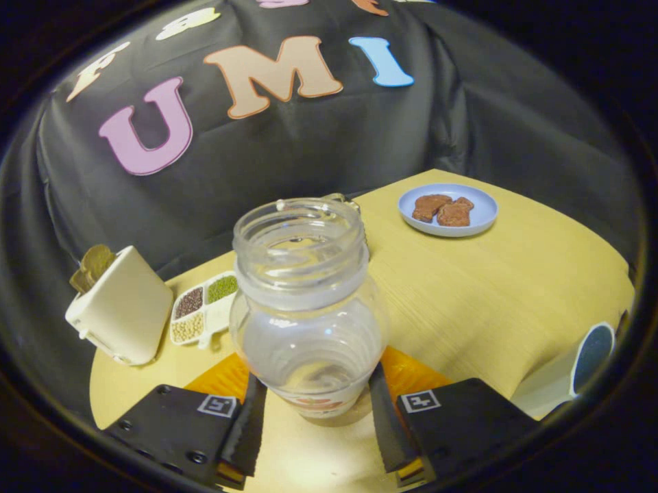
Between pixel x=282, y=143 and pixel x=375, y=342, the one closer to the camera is pixel x=375, y=342.
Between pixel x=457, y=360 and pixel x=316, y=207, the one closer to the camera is pixel x=316, y=207.
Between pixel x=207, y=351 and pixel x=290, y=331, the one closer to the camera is pixel x=290, y=331.
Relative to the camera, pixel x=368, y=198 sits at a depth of 52.4 cm.
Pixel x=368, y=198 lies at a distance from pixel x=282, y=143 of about 28.2 cm.
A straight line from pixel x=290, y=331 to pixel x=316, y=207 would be 5.5 cm long.
